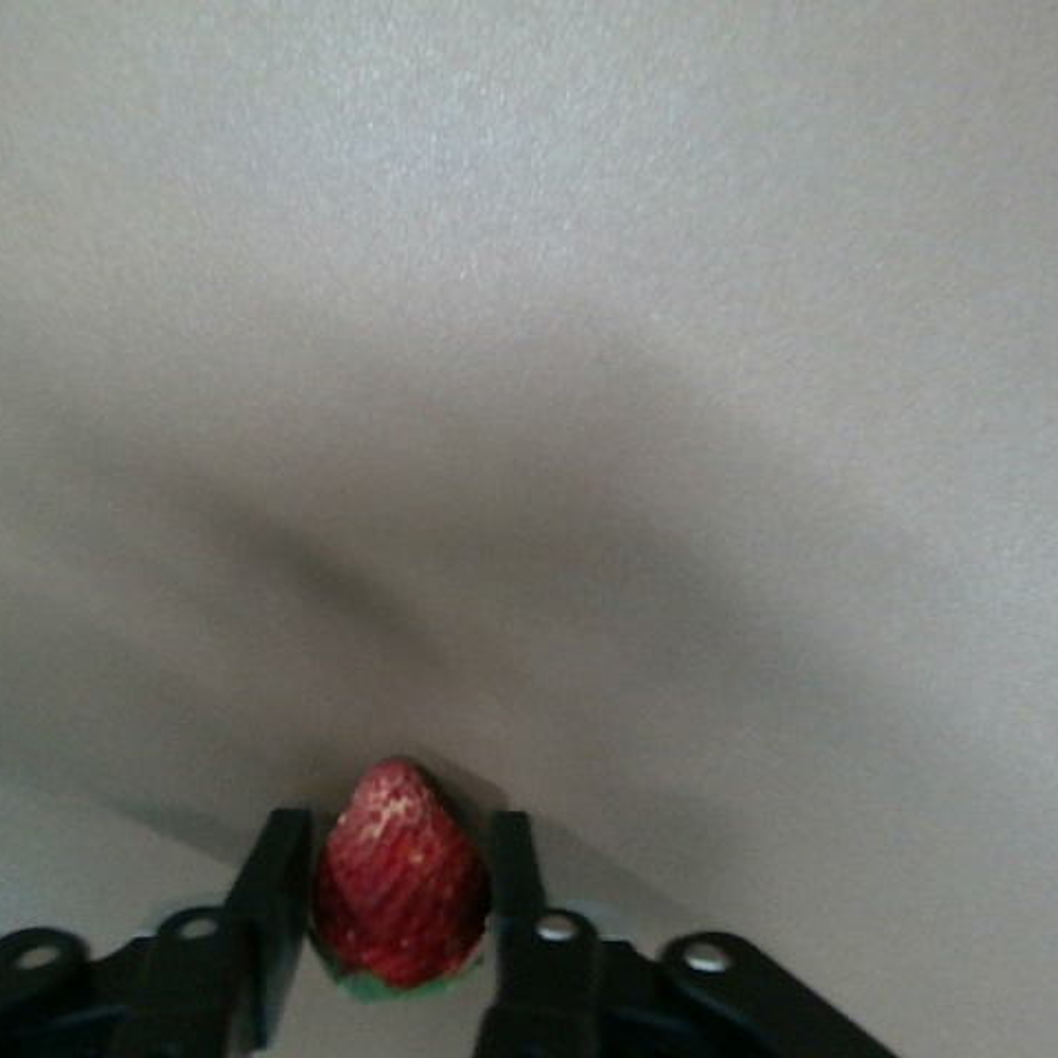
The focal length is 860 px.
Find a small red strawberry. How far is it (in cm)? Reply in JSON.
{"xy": [395, 898], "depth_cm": 13.7}
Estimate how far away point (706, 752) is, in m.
0.155
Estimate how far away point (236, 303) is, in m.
0.134
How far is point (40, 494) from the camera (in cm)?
14.3
